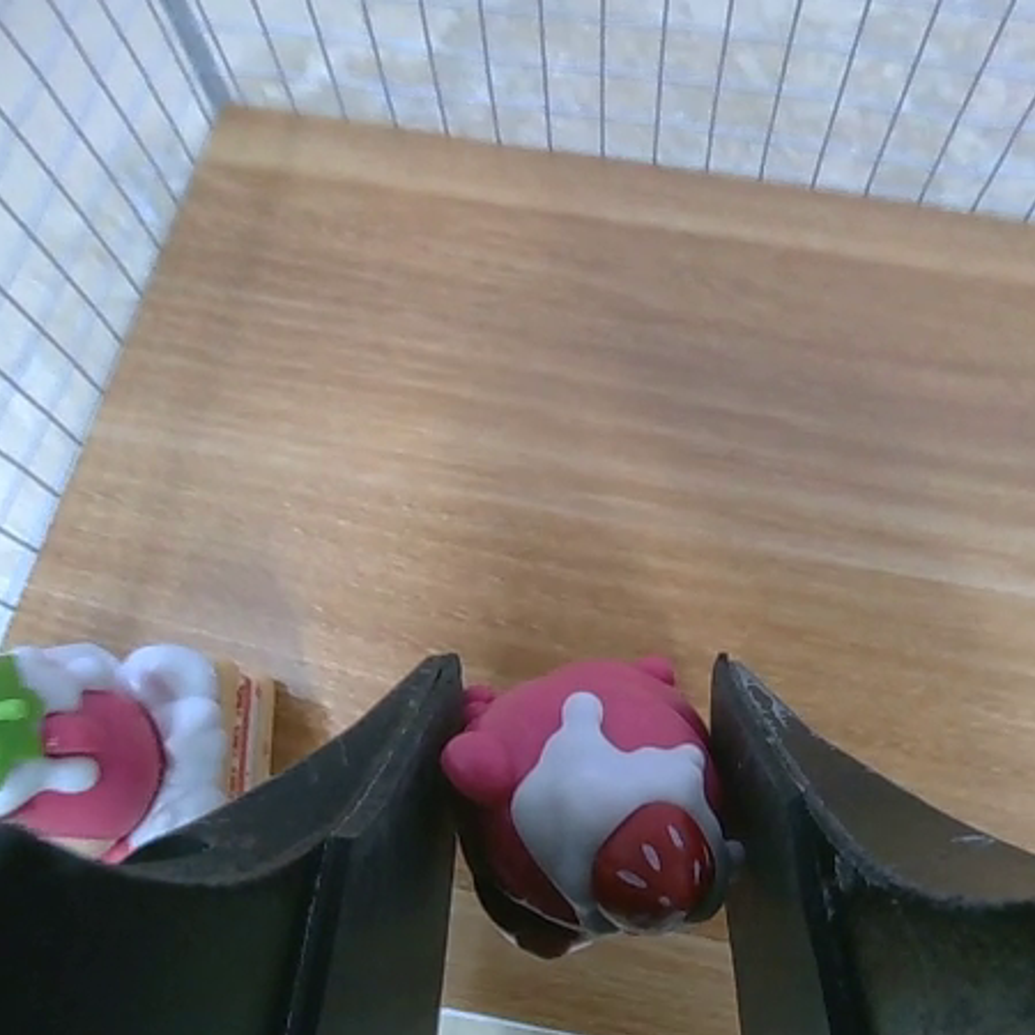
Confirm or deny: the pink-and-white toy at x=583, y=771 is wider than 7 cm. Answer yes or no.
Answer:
no
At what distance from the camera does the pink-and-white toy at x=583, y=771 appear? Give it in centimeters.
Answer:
I'd estimate 11 cm.
